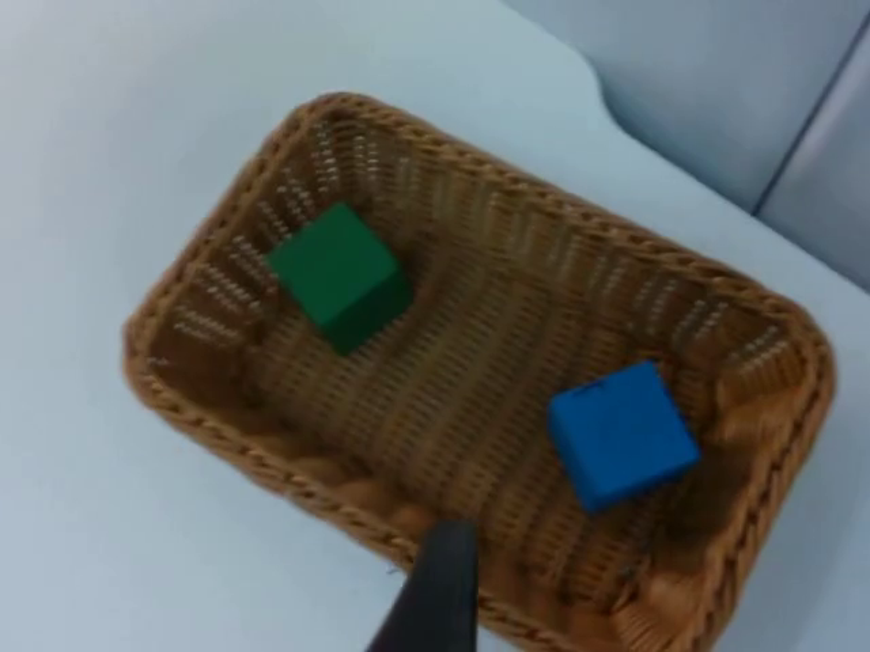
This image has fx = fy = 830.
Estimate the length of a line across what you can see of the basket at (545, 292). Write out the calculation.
Physical size: about 29.3 cm
Opposite edges: (191, 241), (768, 529)
Size in the image = sqrt((768 - 191)^2 + (529 - 241)^2) = 645 px
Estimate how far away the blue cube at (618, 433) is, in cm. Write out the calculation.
Physical size: about 5.8 cm
Opposite edges: (563, 460), (676, 407)
Size in the image = sqrt((676 - 563)^2 + (460 - 407)^2) = 125 px
Distance from the camera = focal length * physical size / size in the image = 830 * 5.8 / 125 = 38.5 cm
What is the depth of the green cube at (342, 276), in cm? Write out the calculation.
Physical size: about 6.4 cm
Opposite edges: (305, 228), (381, 326)
Size in the image = sqrt((381 - 305)^2 + (326 - 228)^2) = 124 px
Distance from the camera = focal length * physical size / size in the image = 830 * 6.4 / 124 = 42.8 cm
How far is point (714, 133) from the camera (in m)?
0.484
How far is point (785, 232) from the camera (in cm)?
50.7
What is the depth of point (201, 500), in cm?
43.2
